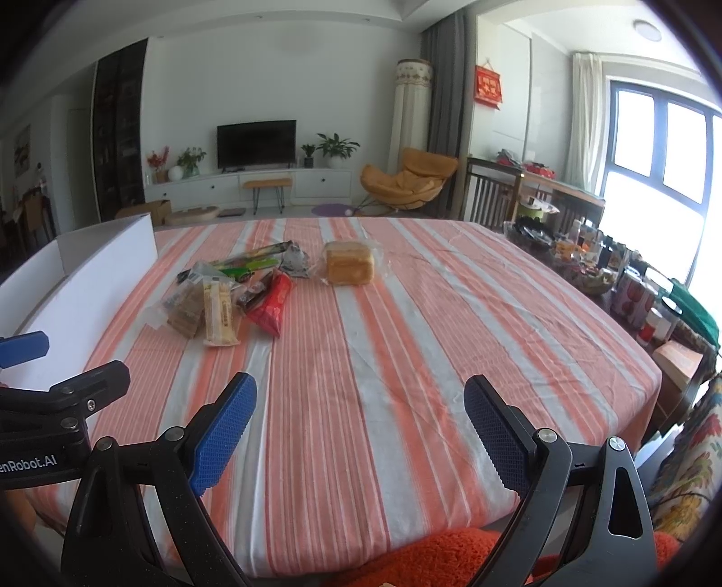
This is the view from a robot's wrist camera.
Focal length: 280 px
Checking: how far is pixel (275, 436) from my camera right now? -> 0.202 m
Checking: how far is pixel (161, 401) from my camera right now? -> 0.208 m
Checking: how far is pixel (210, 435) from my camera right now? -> 0.068 m
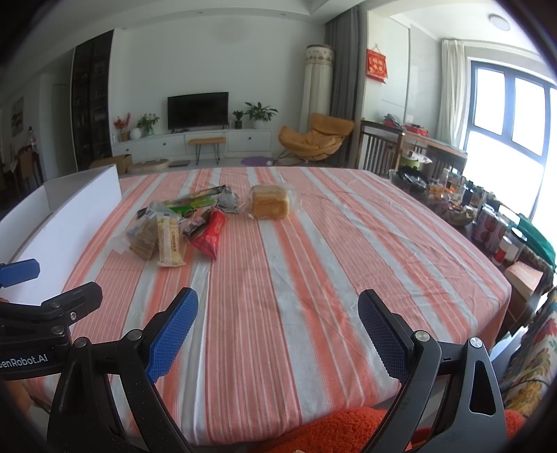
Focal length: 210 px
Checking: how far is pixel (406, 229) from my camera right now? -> 0.420 m
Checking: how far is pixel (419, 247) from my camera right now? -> 0.360 m
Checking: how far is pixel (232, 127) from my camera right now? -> 2.712 m
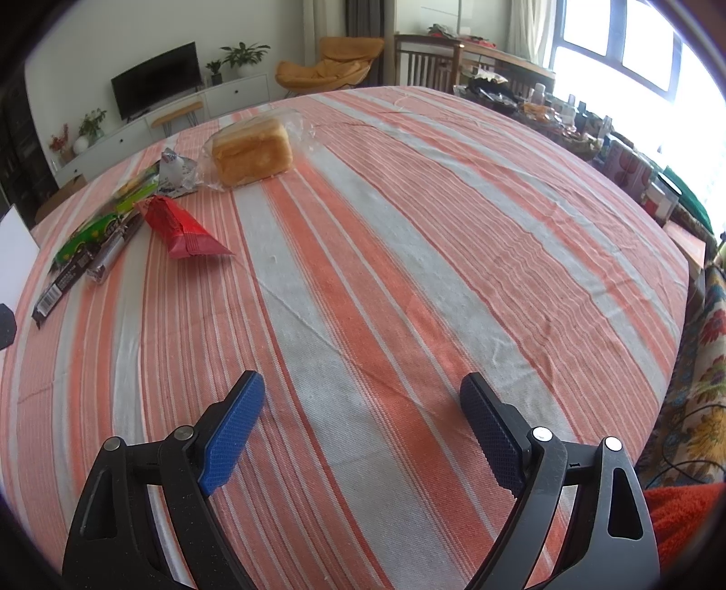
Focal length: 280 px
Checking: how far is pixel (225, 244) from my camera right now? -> 0.177 m
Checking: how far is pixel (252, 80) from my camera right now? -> 1.834 m
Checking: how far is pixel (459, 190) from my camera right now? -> 0.216 m
